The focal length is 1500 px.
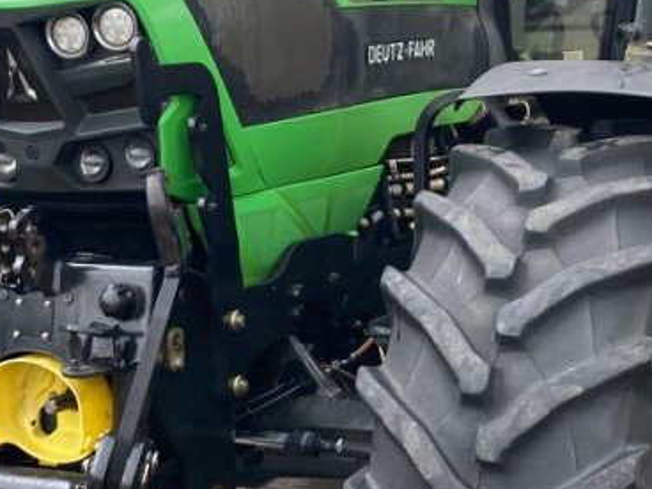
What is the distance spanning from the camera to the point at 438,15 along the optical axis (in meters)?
3.61

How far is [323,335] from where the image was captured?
11.5 ft

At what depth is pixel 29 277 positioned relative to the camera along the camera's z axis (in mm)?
3022

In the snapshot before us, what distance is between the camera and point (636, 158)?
278 cm

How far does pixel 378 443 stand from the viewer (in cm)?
251

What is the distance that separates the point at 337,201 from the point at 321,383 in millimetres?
425

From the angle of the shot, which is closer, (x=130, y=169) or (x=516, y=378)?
(x=516, y=378)

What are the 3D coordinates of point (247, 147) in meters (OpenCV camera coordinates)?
(-0.16, -0.20, 3.12)

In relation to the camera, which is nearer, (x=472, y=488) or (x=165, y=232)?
(x=472, y=488)

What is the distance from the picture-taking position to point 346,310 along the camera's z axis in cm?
344

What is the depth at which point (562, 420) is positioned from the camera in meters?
2.40

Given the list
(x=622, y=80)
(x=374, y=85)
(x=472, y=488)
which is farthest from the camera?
(x=374, y=85)

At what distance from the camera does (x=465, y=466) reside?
2.41 m

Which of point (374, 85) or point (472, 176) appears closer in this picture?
point (472, 176)

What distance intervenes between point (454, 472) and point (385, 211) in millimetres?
1208

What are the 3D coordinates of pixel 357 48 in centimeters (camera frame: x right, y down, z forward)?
(7, -44, 337)

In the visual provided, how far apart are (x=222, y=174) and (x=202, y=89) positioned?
176 millimetres

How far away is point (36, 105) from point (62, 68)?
3.9 inches

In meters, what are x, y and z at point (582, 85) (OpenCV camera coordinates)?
(0.47, -0.29, 2.80)

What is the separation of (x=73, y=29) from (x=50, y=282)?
519 mm

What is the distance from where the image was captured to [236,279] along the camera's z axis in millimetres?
3085

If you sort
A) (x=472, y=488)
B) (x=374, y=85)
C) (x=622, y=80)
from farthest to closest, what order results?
(x=374, y=85)
(x=622, y=80)
(x=472, y=488)

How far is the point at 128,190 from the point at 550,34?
1317mm
